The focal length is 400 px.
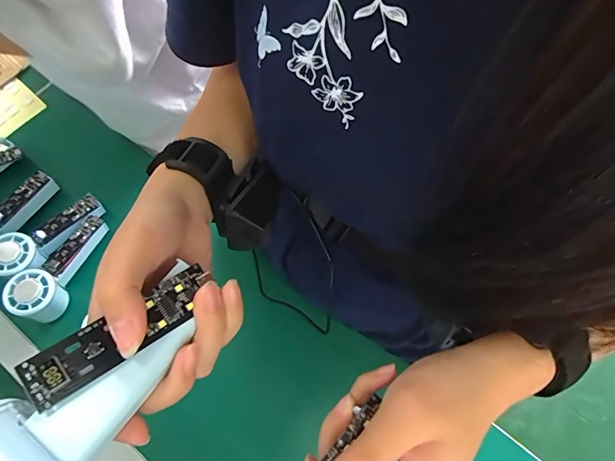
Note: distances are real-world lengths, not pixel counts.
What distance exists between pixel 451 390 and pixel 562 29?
0.522ft

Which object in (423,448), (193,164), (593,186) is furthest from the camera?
(193,164)

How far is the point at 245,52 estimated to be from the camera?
22.8cm

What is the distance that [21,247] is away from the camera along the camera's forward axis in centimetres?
47.0

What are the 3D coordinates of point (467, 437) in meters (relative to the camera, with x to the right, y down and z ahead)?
(0.076, 0.099, 0.195)

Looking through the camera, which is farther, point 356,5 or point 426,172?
point 426,172

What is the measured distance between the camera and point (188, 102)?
50.6cm

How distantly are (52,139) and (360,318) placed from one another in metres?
0.53

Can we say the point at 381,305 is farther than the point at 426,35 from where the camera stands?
Yes

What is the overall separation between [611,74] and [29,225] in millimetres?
611

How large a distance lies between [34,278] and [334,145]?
429 mm

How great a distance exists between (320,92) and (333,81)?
0.01 metres

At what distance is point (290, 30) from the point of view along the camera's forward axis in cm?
19.4

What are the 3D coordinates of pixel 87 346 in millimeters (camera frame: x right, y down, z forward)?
(-99, 53, 174)

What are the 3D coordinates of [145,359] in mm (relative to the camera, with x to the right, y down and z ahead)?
(-76, 61, 182)

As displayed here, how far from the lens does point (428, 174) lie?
0.19 metres

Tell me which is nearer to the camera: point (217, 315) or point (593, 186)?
point (593, 186)

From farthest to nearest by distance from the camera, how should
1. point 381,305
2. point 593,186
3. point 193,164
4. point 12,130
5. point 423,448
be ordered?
point 12,130 > point 381,305 > point 193,164 > point 423,448 > point 593,186

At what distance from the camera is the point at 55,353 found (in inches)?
6.62

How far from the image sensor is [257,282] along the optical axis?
51.0cm

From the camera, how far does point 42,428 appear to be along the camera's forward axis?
0.16 m

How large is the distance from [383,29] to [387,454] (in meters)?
0.19

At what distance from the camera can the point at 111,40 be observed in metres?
0.28
